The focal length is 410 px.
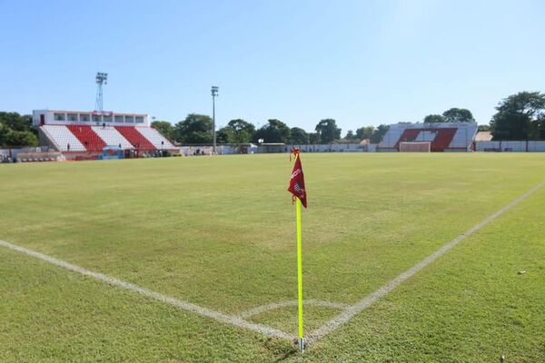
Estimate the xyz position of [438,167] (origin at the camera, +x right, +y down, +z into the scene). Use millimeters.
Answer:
(10787, -916, 26734)

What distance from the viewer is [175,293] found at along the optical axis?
4.66m

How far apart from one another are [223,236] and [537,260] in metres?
4.87

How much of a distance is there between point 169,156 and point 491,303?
65021mm

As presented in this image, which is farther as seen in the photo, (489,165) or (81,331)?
(489,165)

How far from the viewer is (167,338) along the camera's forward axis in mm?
3578

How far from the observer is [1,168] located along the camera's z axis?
35000mm

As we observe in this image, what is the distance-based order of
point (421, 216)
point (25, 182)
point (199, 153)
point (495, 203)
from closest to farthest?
point (421, 216)
point (495, 203)
point (25, 182)
point (199, 153)

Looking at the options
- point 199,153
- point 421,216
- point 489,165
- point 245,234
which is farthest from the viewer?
point 199,153

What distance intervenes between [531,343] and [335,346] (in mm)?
1604

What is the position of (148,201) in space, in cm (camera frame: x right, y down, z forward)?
(-371, 58, 1229)

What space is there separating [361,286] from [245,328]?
164 centimetres

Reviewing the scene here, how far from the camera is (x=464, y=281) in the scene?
15.9 feet

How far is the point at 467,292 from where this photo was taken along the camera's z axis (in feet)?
14.7

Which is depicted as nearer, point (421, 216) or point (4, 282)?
point (4, 282)

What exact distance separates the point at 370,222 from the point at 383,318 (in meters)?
4.73

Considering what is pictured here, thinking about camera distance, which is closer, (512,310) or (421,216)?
(512,310)

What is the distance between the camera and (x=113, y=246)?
271 inches

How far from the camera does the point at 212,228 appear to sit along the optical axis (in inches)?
324

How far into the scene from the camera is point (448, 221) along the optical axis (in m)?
8.51

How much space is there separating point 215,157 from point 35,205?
4790 centimetres

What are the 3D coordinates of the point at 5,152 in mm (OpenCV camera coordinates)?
(-34513, -3822, 53188)

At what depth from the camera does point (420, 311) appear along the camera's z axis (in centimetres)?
402
